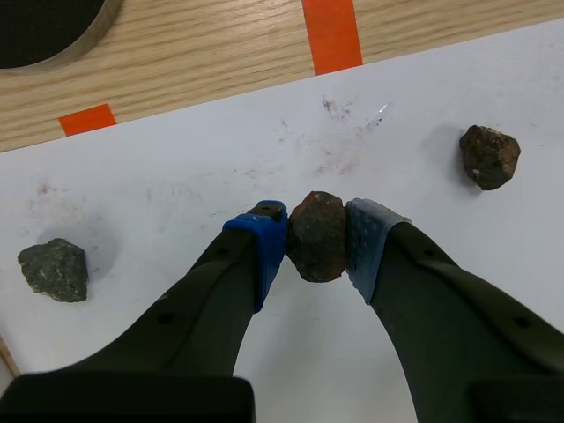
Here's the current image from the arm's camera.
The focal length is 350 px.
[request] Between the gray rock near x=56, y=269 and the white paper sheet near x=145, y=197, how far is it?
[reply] 4.2 cm.
